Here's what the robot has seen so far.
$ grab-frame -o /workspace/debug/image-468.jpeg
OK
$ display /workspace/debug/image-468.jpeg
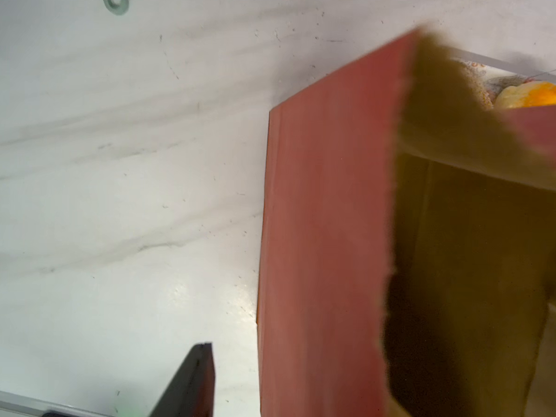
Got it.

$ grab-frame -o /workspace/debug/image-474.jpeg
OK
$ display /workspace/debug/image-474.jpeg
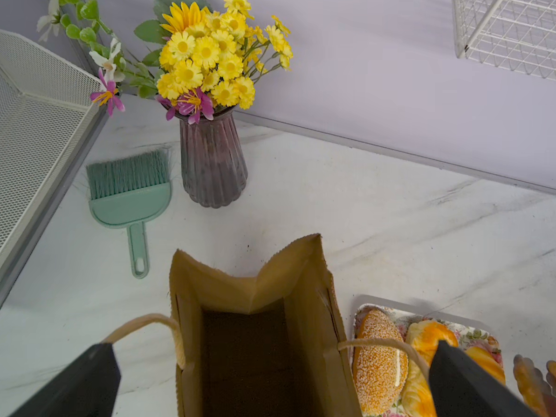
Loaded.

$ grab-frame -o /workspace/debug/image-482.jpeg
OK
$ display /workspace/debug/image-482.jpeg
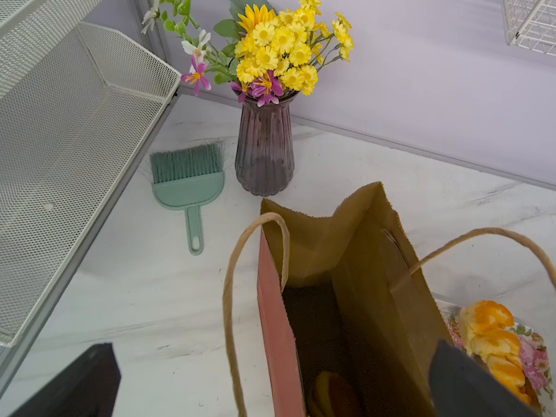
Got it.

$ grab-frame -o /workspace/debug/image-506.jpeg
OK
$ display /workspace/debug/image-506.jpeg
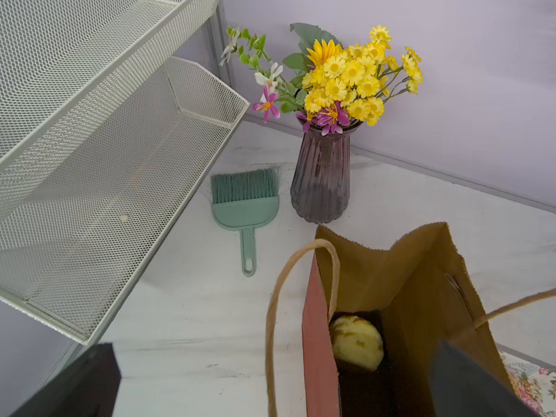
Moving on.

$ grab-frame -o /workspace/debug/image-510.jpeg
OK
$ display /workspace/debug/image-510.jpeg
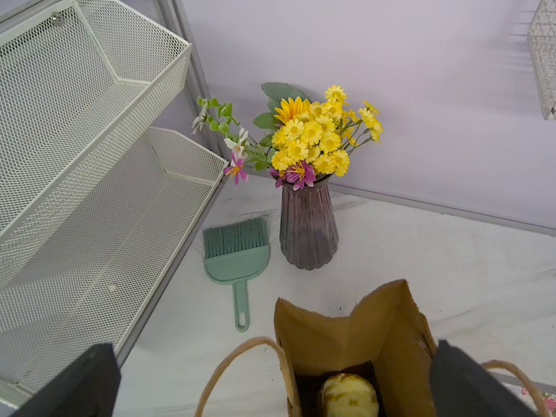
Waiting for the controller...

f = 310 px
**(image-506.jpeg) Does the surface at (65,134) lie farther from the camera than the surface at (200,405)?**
no

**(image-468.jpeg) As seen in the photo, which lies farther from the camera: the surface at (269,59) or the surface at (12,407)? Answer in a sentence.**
It would be the surface at (12,407).

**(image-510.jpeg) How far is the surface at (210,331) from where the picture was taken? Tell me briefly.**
Maybe 52 cm.

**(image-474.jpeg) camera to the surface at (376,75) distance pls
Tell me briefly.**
Looks like 48 cm.

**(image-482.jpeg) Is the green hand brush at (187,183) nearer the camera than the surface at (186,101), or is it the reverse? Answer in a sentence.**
That would be the green hand brush at (187,183).

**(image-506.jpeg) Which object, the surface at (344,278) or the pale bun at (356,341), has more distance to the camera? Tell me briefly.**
the pale bun at (356,341)

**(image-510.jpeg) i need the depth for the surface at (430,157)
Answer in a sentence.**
I'd estimate 54 cm.

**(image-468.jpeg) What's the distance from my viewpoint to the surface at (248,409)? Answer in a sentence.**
I'd estimate 37 cm.

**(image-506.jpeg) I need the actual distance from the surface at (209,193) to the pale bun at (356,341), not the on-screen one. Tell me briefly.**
Best guess: 36 cm.

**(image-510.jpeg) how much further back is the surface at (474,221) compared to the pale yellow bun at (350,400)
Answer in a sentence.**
It's 21 cm deeper.

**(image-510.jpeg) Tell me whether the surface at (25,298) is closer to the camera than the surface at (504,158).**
yes

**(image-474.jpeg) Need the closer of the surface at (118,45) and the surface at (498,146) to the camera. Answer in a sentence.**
It looks like the surface at (118,45) is nearer.

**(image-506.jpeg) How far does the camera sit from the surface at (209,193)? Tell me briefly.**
Approximately 59 cm.

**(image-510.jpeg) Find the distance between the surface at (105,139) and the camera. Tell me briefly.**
Roughly 26 cm.

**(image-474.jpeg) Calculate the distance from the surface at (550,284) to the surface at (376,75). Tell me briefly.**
About 43 cm apart.

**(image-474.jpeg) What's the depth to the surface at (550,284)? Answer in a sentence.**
It's roughly 51 cm from the lens.

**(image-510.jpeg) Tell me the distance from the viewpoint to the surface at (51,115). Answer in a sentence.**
It's about 35 cm away.

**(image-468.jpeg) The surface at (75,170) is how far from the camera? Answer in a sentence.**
It's 34 cm away.

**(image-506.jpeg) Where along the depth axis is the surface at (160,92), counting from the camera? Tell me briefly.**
Roughly 47 cm from the viewpoint.

